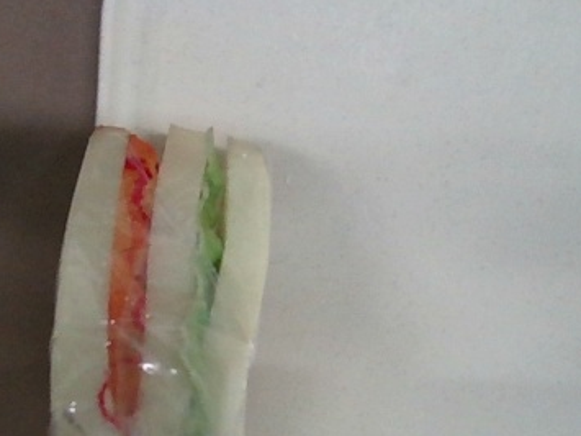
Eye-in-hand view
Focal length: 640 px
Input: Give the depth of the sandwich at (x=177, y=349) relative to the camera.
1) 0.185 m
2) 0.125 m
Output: 2
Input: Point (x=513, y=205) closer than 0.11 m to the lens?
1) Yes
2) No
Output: 2
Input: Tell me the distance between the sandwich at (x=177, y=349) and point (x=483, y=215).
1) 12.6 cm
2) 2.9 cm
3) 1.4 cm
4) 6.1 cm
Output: 1
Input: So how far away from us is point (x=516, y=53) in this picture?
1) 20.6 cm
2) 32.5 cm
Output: 1
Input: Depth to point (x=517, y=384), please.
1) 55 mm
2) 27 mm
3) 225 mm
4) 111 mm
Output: 3
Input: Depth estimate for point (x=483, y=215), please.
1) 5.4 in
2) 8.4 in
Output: 2
